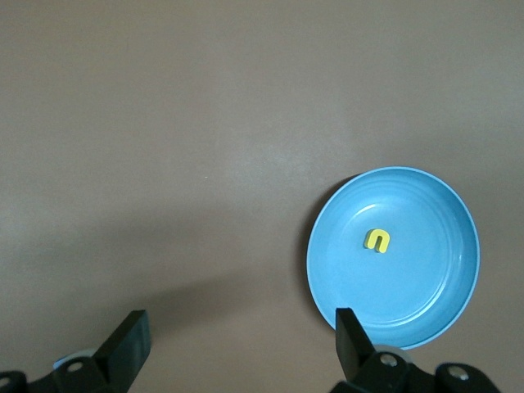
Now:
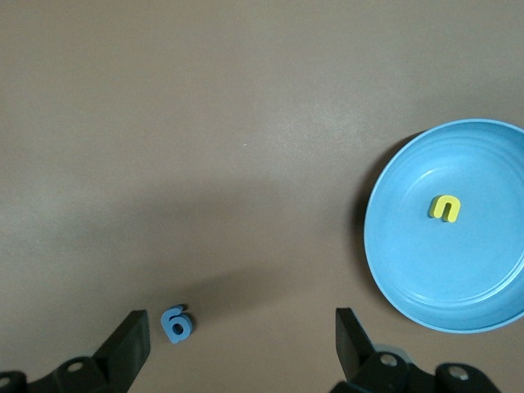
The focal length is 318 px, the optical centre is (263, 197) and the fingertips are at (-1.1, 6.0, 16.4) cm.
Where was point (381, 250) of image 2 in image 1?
[322, 275]
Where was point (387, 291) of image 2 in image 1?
[327, 313]
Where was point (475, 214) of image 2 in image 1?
[402, 247]
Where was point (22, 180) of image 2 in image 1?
out of view
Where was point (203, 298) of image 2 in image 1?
[160, 314]
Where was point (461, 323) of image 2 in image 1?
[390, 342]
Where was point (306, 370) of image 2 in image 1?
[253, 386]
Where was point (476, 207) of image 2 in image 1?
[402, 240]
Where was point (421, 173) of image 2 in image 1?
[358, 209]
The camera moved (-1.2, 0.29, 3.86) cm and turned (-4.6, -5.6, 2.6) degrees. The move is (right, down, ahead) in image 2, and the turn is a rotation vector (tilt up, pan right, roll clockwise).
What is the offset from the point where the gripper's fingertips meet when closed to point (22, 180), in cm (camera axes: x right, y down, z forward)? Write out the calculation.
Same point in image 1: out of view, so can't triangulate
Depth by eye ≈ 29.2 cm
Right of the camera ≈ -22.5 cm
Down from the camera ≈ -1.6 cm
From the fingertips = (right, down, depth) - fingertips = (-22.5, -1.6, 29.2) - (-1.1, 6.0, 16.4) = (-21.4, -7.6, 12.8) cm
Between the fingers? no
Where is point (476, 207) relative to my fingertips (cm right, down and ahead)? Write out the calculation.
Same point in image 1: (402, 240)
Lens distortion: small
Corrected for the turn = (402, 240) rotated by (4.6, 5.6, -2.6) degrees = (441, 208)
Parallax in x = 441 - 476 = -35 px
Pixels from centre = 441 - 263 = 178 px
Depth = (focal length · move right - pixels from centre · move ahead) / parallax = (318 · (-1.2) - 178 · 3.86) / (-35) = (-381.6 - 687.08) / (-35) = -1068.68 / (-35) = 30.5 cm
Right of the camera ≈ 20.6 cm
Down from the camera ≈ 0.9 cm
From the fingertips = (right, down, depth) - fingertips = (20.6, 0.9, 30.5) - (-1.1, 6.0, 16.4) = (21.7, -5.1, 14.1) cm
Between the fingers? no
